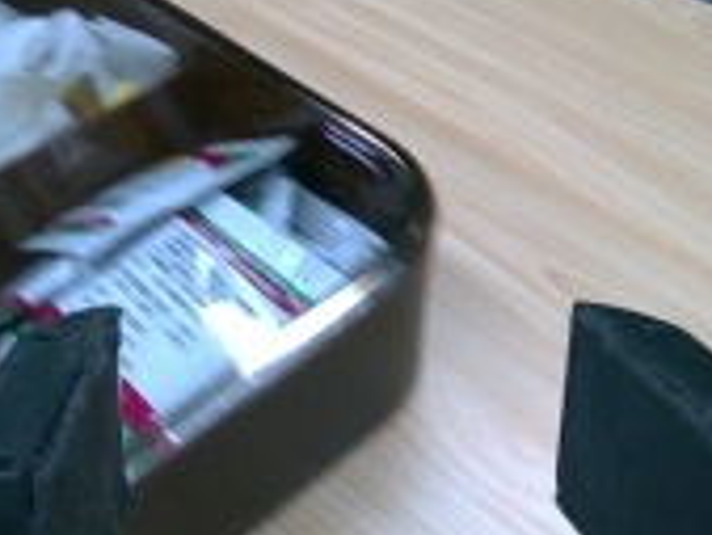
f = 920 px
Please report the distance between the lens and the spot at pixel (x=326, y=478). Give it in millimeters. I'd estimate 266 mm.
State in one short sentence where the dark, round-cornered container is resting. The dark container is on the light wooden surface.
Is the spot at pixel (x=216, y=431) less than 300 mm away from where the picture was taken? yes
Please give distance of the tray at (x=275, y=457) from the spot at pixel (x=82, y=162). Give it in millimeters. The distance is about 128 mm.
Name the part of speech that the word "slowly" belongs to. an adverb
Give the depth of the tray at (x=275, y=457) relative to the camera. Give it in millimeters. The depth is 237 mm.
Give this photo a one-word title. Packets
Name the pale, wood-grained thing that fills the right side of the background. a wooden tabletop
